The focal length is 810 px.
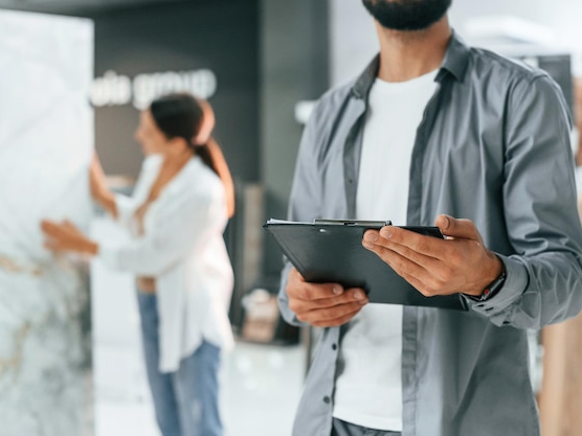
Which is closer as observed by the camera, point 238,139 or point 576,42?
point 576,42

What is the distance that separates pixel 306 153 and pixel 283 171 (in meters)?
6.13

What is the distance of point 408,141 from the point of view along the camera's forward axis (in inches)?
60.3

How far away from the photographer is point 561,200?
1.34 m

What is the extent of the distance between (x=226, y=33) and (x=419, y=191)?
23.8 ft

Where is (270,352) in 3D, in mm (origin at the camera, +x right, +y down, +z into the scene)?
(-170, 1122, 6758)

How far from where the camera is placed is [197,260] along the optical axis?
12.4ft

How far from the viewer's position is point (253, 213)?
777cm

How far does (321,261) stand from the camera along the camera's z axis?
1.32 meters

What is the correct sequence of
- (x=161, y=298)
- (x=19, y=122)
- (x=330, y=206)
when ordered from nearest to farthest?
(x=330, y=206) → (x=19, y=122) → (x=161, y=298)

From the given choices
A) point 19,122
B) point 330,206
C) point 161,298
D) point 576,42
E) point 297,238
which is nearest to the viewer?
point 297,238

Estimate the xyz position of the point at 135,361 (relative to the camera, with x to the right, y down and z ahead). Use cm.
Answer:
(-98, 91, 514)

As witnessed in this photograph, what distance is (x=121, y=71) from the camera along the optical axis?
30.5ft

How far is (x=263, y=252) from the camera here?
7.87 metres

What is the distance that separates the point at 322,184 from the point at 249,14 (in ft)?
22.6

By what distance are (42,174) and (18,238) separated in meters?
0.23

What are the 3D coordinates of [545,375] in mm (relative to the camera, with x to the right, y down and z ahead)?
(917, 568, 2923)

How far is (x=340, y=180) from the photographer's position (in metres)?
1.57

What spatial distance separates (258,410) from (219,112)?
4199mm

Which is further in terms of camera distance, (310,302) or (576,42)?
(576,42)

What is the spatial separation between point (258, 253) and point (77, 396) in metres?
5.07

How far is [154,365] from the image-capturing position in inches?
148
